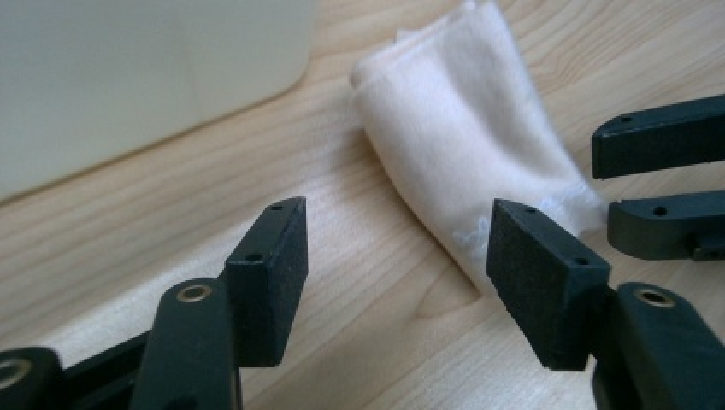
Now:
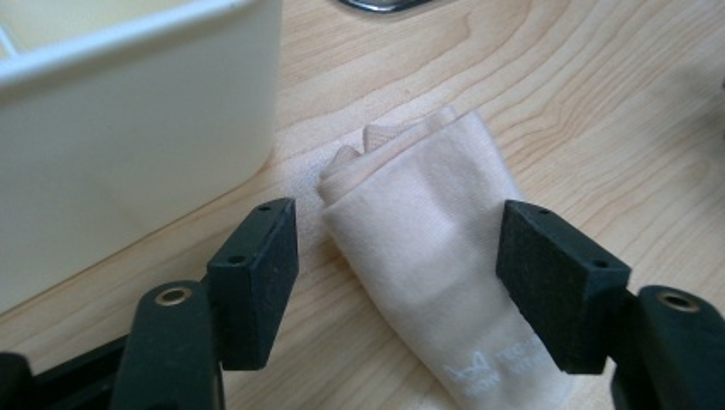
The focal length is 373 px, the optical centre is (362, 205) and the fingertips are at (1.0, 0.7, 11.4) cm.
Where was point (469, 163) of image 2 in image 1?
[485, 47]
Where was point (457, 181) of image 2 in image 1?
[474, 66]
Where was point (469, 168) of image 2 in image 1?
[485, 52]
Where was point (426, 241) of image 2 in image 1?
[443, 119]
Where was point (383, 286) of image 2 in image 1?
[402, 160]
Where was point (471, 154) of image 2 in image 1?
[486, 39]
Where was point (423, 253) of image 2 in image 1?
[438, 130]
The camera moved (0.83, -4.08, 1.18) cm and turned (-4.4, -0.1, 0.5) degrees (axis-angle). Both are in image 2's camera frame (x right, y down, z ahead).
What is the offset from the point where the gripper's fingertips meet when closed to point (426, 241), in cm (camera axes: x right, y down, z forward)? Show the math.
Match in image 1: (443, 119)
Lens distortion: small
With the camera's turn undone = (443, 119) rotated by (4.4, 0.1, -0.5) degrees = (445, 87)
Shift in y = 87 - 241 = -154 px
Pixels from centre = 87 - 205 = -118 px
Depth = (focal length * move down - pixels from centre * move ahead) / shift = (373 * (-4.08) - (-118) * 1.18) / (-154) = (-1521.84 - (-139.24)) / (-154) = -1382.6 / (-154) = 9.0 cm
Right of the camera = (x - centre x) * depth / focal length = (426 - 362) * 9.0 / 373 = 1.5 cm
Down from the camera = (y - centre y) * depth / focal length = (241 - 205) * 9.0 / 373 = 0.9 cm
Offset = (right, down, depth) - fingertips = (1.5, 0.9, 9.0) - (1.0, 0.7, 11.4) = (0.5, 0.2, -2.4) cm
Is that point where the fingertips would close? yes
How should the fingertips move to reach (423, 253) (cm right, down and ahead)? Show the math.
Match in image 1: (438, 130)
Lens distortion: small
With the camera's turn undone = (438, 130) rotated by (4.4, 0.1, -0.5) degrees = (439, 99)
Shift in y = 99 - 253 = -154 px
Pixels from centre = 99 - 205 = -106 px
Depth = (focal length * move down - pixels from centre * move ahead) / shift = (373 * (-4.08) - (-106) * 1.18) / (-154) = (-1521.84 - (-125.08)) / (-154) = -1396.76 / (-154) = 9.1 cm
Right of the camera = (x - centre x) * depth / focal length = (423 - 362) * 9.1 / 373 = 1.5 cm
Down from the camera = (y - centre y) * depth / focal length = (253 - 205) * 9.1 / 373 = 1.2 cm
Offset = (right, down, depth) - fingertips = (1.5, 1.2, 9.1) - (1.0, 0.7, 11.4) = (0.5, 0.5, -2.3) cm
Is that point where the fingertips would close? yes
